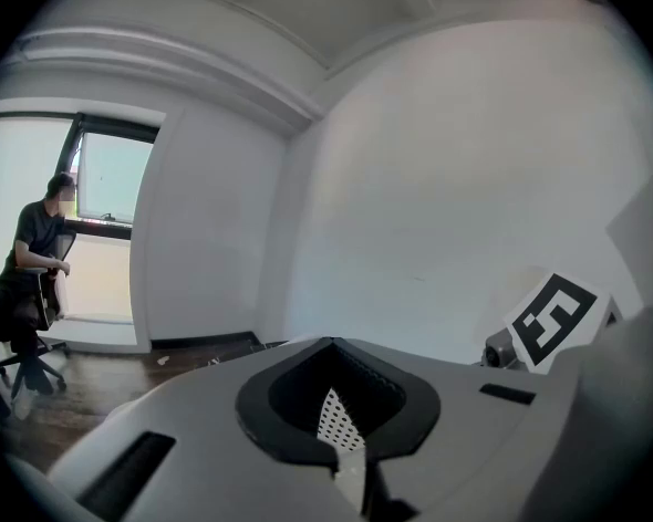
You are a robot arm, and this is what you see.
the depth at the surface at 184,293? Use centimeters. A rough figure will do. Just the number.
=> 108
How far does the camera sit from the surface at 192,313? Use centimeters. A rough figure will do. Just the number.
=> 115
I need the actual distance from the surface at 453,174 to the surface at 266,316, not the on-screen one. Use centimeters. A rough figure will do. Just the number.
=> 153
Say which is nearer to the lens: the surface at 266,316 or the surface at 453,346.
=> surface at 453,346
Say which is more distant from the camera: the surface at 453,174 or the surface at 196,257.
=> surface at 196,257
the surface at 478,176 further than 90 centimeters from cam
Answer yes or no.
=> no
